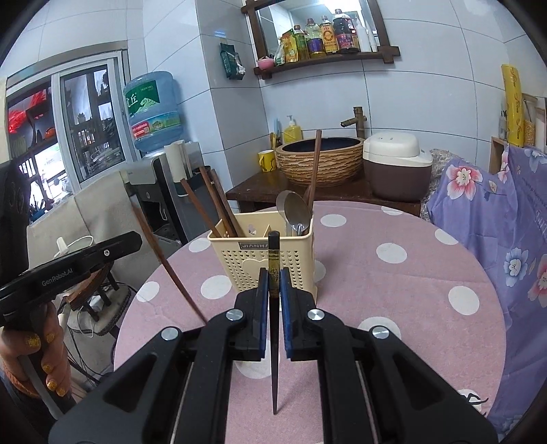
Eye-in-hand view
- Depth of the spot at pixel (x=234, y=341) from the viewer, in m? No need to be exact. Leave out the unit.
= 0.07
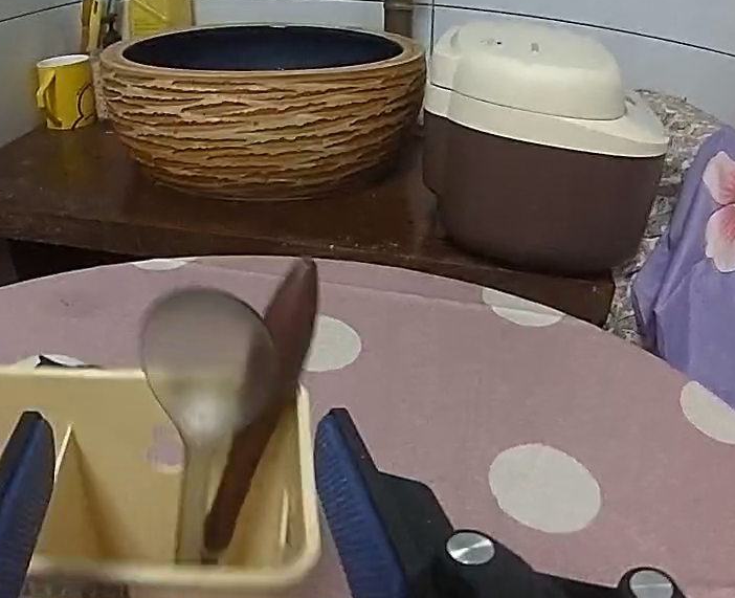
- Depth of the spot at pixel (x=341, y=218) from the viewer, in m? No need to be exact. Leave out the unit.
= 0.65
